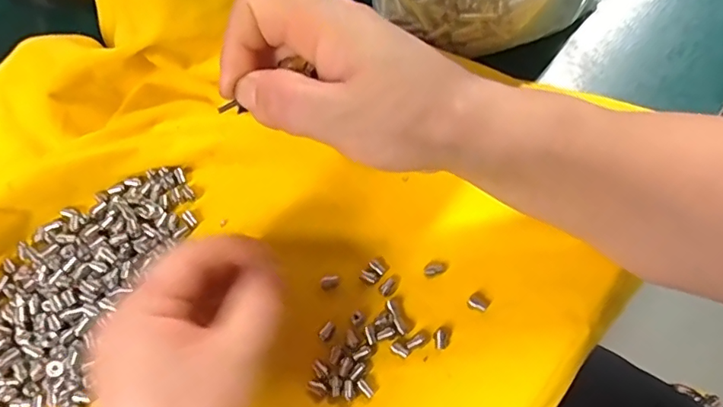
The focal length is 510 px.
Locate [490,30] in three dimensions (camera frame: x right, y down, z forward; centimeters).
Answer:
(7.4, -9.9, 29.2)

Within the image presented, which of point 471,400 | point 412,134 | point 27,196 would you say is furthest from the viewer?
point 27,196

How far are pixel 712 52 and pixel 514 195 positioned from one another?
0.207m

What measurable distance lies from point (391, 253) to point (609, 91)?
179 mm

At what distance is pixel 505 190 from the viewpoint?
239 mm

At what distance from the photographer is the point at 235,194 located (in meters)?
0.315

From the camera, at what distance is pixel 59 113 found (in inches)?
12.32

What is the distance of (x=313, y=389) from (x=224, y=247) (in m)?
0.097

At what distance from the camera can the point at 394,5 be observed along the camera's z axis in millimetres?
304

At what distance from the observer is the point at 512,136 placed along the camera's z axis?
0.206 metres

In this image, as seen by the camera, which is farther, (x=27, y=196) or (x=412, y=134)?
(x=27, y=196)

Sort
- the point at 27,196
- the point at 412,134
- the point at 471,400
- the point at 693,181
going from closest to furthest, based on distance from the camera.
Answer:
the point at 412,134 → the point at 693,181 → the point at 471,400 → the point at 27,196

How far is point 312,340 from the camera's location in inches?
11.05

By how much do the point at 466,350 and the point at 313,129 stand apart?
0.507 feet

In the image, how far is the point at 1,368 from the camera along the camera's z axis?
0.276 meters

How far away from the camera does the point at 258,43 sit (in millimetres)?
199

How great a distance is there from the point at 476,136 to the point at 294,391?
0.166m

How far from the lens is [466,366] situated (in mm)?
272

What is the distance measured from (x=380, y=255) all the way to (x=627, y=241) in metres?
0.128

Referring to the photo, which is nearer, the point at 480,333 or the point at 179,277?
the point at 179,277

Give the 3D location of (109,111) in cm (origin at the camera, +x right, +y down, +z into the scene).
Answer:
(-16.2, -5.9, 32.9)

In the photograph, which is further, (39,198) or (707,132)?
(39,198)

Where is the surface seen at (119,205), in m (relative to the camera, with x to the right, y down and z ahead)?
(-0.146, 0.001, 0.307)
